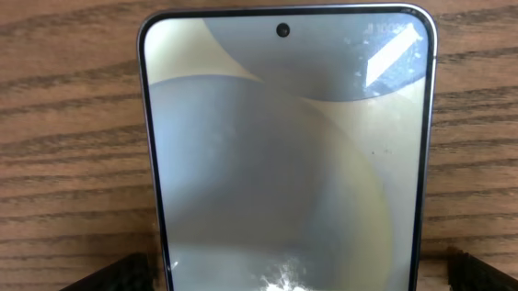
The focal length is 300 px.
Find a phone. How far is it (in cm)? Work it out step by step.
Position in the image: (289, 87)
Endpoints: (152, 167), (425, 167)
Span in pixels = 425 - 152 = 273 px
Real span ~ 7.9 cm
Distance = focal length * real span / span in pixels = 300 * 7.9 / 273 = 8.7 cm
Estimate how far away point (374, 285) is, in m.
0.096
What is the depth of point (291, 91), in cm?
8.4
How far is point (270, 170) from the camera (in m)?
0.090
